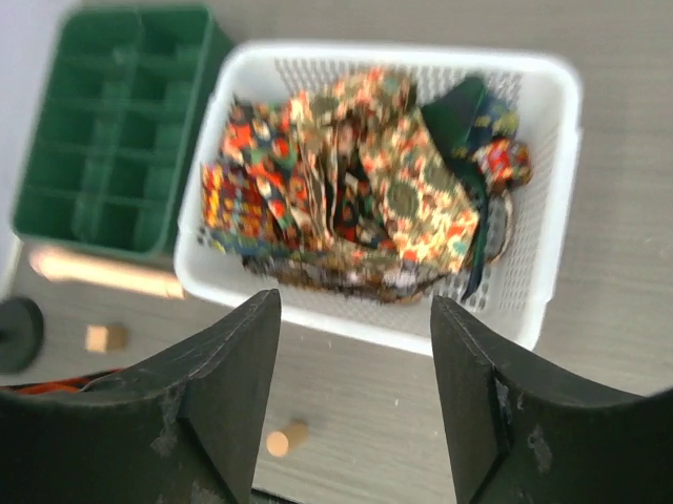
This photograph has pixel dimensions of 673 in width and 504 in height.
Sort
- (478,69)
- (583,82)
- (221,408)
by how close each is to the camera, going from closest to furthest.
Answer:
(221,408), (478,69), (583,82)

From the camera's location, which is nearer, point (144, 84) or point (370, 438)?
point (370, 438)

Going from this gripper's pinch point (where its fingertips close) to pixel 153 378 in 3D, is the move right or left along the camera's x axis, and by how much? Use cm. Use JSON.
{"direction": "left", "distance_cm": 3.7}

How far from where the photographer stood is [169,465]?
6.7cm

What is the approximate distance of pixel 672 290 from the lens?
404 millimetres

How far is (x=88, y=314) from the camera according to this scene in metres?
0.62

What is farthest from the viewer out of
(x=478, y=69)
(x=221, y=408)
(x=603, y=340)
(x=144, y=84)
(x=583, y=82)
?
(x=144, y=84)

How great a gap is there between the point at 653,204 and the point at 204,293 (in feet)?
1.45

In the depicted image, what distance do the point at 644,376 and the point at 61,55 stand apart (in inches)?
30.38

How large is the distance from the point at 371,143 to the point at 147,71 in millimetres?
338

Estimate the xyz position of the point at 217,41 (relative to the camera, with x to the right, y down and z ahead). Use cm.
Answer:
(-13.9, -24.8, 54.0)

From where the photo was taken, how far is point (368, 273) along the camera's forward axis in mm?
472

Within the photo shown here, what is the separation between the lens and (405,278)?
46.1 cm

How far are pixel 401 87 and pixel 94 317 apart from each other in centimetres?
49.5

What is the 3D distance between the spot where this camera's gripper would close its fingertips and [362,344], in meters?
0.36

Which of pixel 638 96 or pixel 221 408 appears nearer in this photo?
pixel 221 408

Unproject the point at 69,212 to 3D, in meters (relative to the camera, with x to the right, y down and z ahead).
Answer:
(-0.368, -0.055, 0.645)

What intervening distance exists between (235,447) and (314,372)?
1.373 feet

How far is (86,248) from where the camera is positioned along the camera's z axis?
21.08 inches

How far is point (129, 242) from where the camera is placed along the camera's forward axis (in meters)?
0.61

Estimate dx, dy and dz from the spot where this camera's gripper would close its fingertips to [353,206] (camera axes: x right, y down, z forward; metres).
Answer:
(0.012, -0.062, 0.300)

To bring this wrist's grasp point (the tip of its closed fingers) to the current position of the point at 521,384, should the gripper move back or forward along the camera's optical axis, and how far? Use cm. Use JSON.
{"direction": "back", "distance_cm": 7.6}

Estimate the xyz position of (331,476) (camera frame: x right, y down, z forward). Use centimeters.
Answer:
(-0.5, 24.0, 48.4)

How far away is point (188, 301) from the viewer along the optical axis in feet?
1.89

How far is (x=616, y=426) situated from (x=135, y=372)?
7.7 cm

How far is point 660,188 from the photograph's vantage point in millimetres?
419
